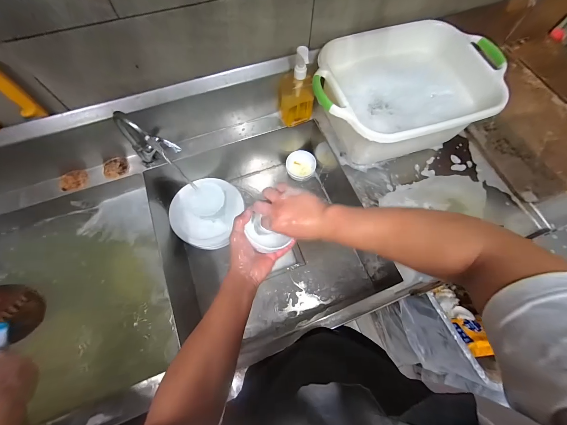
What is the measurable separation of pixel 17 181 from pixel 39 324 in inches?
15.38

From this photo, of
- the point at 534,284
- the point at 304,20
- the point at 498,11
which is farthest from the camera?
the point at 498,11

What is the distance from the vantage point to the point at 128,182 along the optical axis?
2.406 ft

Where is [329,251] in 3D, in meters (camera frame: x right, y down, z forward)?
(0.153, 0.129, 0.804)

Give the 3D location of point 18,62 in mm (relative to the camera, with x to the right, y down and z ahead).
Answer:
(-498, -281, 450)

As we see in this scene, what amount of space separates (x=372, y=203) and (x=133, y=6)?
667mm

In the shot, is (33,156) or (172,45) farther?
(33,156)

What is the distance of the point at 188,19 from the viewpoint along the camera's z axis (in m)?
0.48

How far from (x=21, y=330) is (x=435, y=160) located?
46.97 inches

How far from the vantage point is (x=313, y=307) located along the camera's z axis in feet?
2.46

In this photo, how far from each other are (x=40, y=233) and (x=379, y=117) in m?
1.03

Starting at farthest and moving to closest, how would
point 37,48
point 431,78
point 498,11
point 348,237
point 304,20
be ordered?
point 498,11
point 431,78
point 304,20
point 37,48
point 348,237

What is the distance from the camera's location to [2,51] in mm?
424

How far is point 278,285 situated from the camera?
0.77m

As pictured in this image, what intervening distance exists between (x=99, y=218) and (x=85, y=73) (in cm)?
40.5

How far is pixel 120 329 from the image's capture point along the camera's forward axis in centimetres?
62.3

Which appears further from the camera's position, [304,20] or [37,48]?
[304,20]

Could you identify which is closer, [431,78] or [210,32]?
[210,32]

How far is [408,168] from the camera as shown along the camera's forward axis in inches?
27.43

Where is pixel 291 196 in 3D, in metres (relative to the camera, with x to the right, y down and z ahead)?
(0.015, -0.028, 0.428)

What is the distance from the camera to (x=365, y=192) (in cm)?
66.7

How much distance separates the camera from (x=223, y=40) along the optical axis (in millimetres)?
530

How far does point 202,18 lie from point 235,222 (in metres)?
0.42
